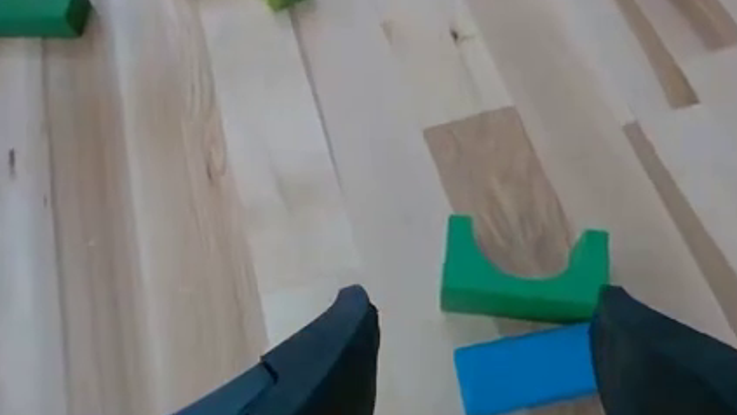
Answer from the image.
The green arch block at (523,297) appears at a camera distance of nineteen centimetres.
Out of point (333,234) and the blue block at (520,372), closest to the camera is the blue block at (520,372).
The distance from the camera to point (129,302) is twenty-four centimetres.
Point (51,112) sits twenty-eight centimetres from the camera.
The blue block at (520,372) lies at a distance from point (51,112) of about twenty-four centimetres.
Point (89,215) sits twenty-six centimetres from the camera.
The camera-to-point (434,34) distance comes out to twenty-nine centimetres.
